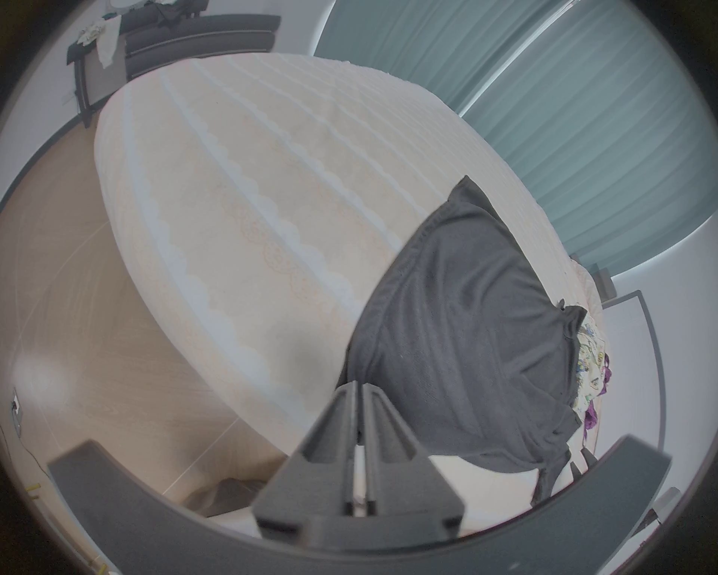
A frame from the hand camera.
[INFO] closest between the point at (x=447, y=146) and the point at (x=254, y=298): The point at (x=254, y=298)
[INFO] estimated depth of the point at (x=487, y=424): 5.5 in
[INFO] camera-to-point at (x=288, y=220) distance: 5.6 in
[INFO] the point at (x=519, y=219)/the point at (x=317, y=285) closer to camera: The point at (x=317, y=285)
[INFO] the point at (x=257, y=407) depth: 3.9 in
[INFO] the point at (x=447, y=146)–the point at (x=257, y=407) distance: 23.2 in
